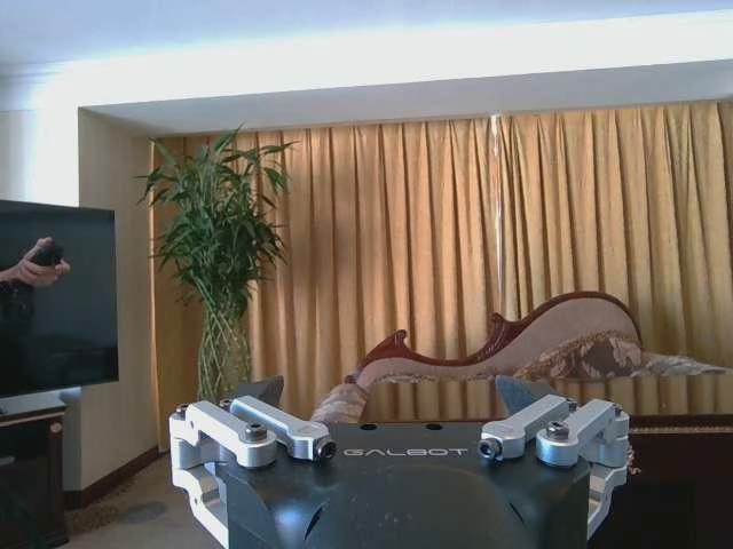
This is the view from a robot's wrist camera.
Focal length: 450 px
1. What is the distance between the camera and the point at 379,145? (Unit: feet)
10.7 feet.
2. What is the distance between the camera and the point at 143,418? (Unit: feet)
10.2 feet.
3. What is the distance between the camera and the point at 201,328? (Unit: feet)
10.9 feet.
